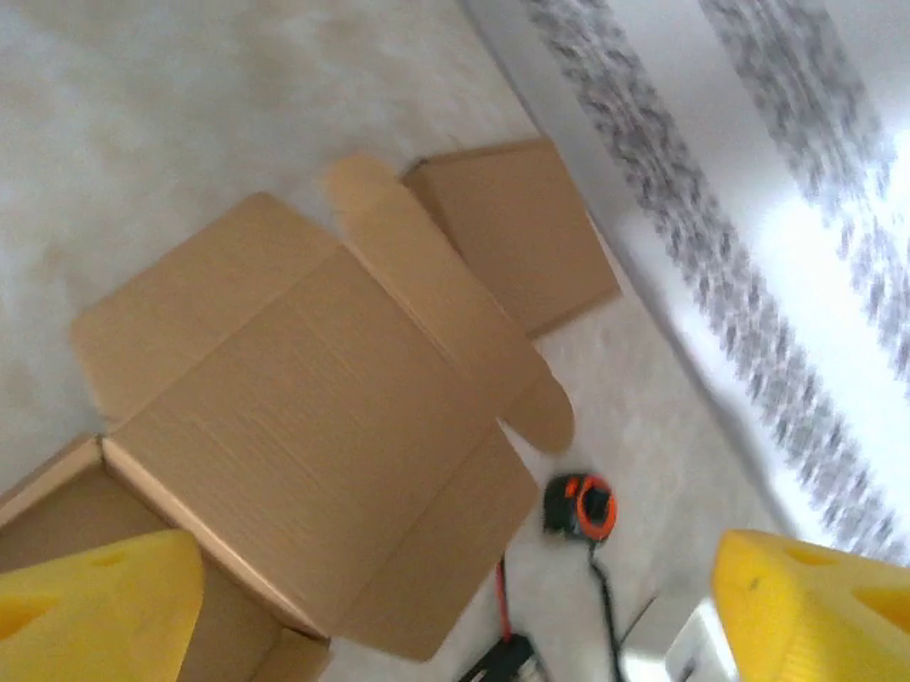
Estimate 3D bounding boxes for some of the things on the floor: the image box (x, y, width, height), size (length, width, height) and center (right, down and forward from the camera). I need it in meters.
- small cardboard box: [73, 158, 500, 501]; [0.227, 0.200, 0.086]; [-0.064, 0.037, 0.320] m
- orange black tape measure: [543, 473, 74, 70]; [0.053, 0.049, 0.035]; [0.095, 0.132, 0.439] m

